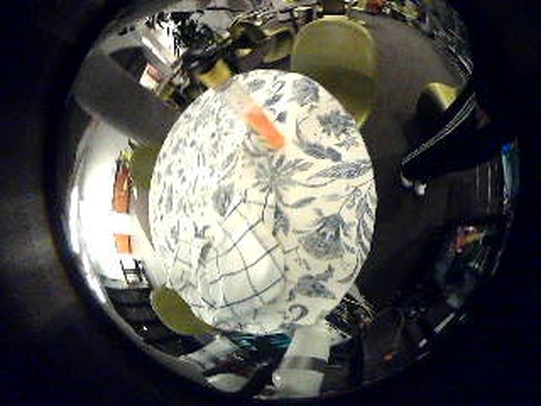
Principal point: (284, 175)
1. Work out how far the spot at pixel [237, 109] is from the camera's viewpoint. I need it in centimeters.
Around 16.7 centimeters.
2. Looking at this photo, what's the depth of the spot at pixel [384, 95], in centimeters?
Around 107.2 centimeters.
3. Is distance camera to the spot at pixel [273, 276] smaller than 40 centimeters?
Yes.
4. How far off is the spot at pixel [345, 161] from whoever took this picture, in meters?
Around 0.231 meters.
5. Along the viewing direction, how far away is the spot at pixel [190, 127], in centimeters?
Around 43.8 centimeters.
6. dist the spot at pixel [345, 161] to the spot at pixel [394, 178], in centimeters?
Around 103.6 centimeters.
